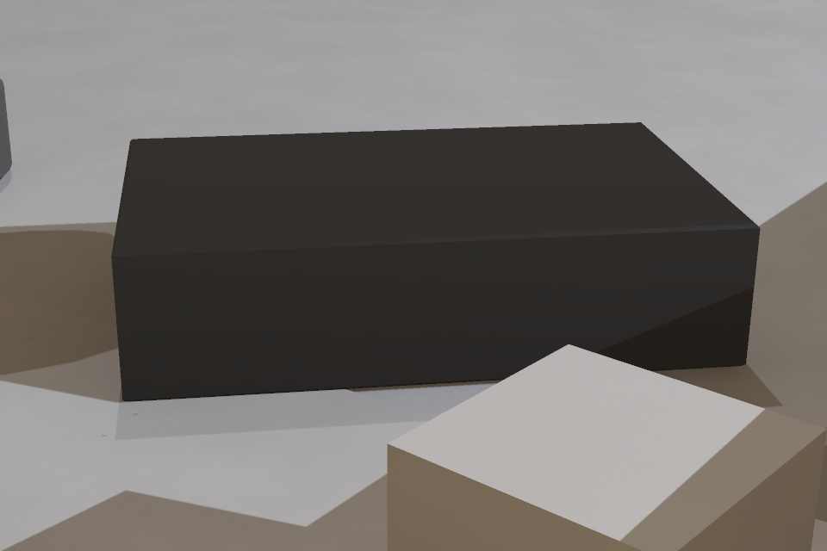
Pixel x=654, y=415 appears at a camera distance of 20.4 centimeters.
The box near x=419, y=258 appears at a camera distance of 30.4 centimeters.
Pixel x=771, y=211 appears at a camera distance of 43.7 centimeters.
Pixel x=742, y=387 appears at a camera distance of 31.9 centimeters.
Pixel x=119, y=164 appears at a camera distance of 48.0 centimeters.
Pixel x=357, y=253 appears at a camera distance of 30.1 centimeters.
